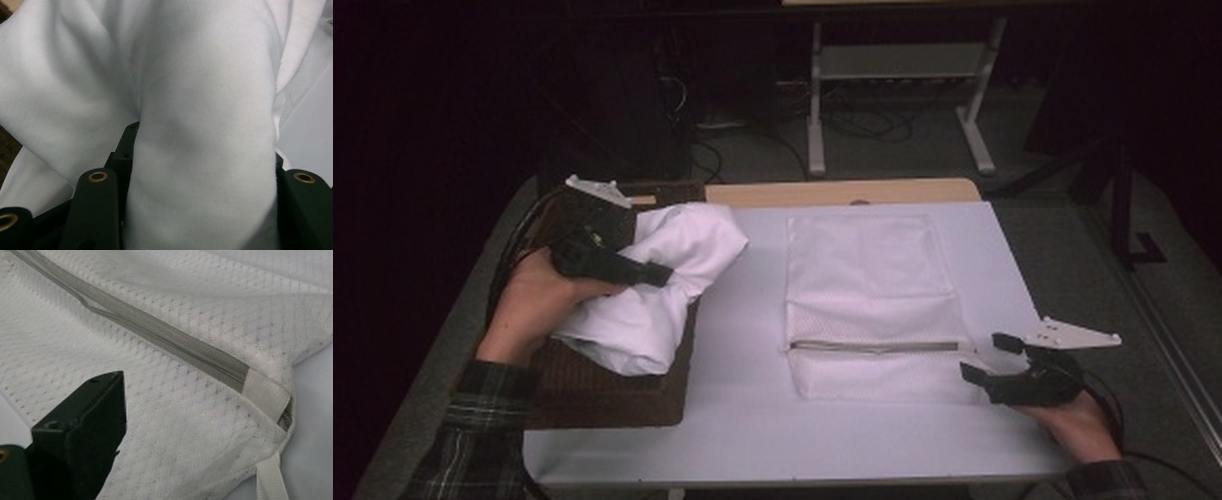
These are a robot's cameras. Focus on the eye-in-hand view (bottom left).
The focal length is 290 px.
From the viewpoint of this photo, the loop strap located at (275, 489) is 11.1 cm away.
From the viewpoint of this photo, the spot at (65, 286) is 21.6 cm away.
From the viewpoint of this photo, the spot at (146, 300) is 16.8 cm away.
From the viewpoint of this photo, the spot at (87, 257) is 20.7 cm away.
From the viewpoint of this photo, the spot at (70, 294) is 21.5 cm away.
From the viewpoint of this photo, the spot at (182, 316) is 15.5 cm away.
